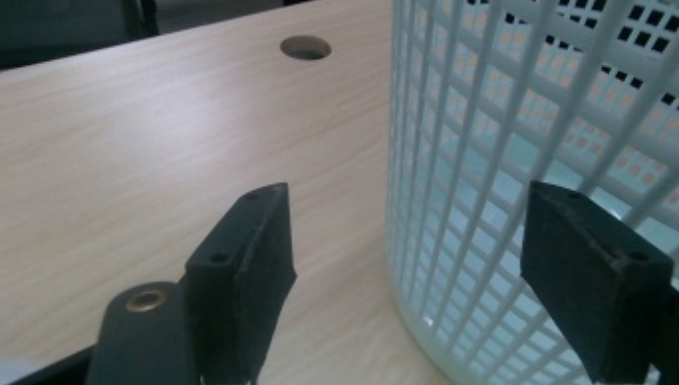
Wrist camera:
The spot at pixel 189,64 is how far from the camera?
approx. 0.383 meters
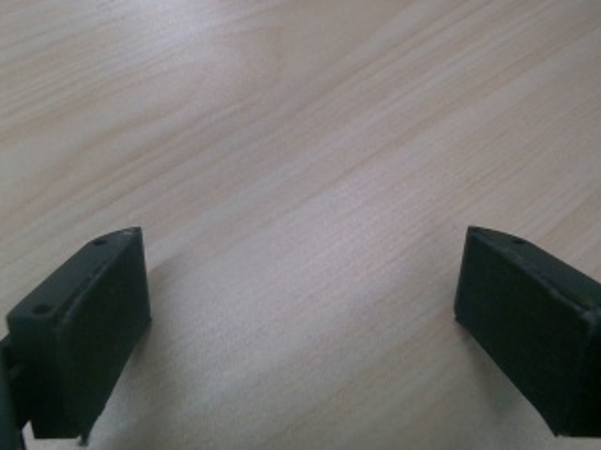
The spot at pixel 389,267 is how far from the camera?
approx. 0.133 meters
